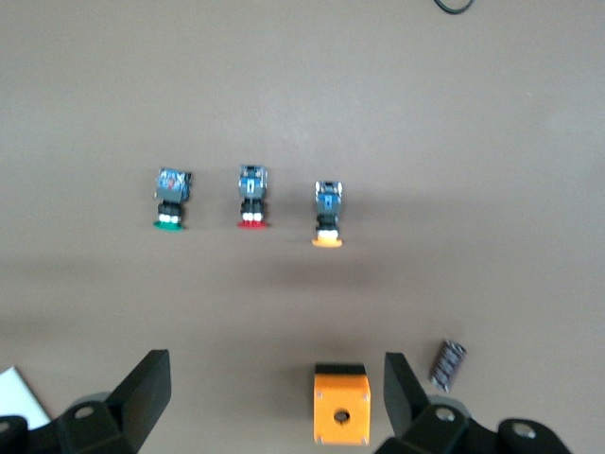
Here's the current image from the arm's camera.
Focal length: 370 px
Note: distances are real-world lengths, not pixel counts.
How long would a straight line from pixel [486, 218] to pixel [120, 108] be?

498 mm

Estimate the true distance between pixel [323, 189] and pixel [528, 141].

266 mm

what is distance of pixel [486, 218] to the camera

477 mm

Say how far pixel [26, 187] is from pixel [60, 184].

49 mm

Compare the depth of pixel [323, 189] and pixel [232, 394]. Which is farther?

pixel [232, 394]

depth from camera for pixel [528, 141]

456 mm

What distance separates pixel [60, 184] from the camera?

494 mm

